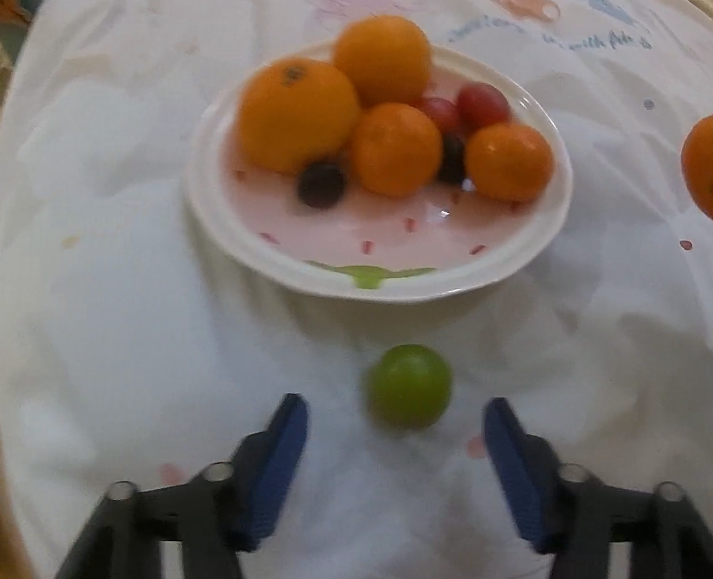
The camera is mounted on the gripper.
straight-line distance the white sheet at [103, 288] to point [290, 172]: 10.8 centimetres
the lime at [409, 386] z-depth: 12.3 centimetres
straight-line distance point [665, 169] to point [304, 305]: 27.0 centimetres
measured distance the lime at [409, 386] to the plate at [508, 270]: 5.8 centimetres
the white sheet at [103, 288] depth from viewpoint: 13.7 centimetres
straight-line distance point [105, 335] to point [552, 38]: 39.9 centimetres
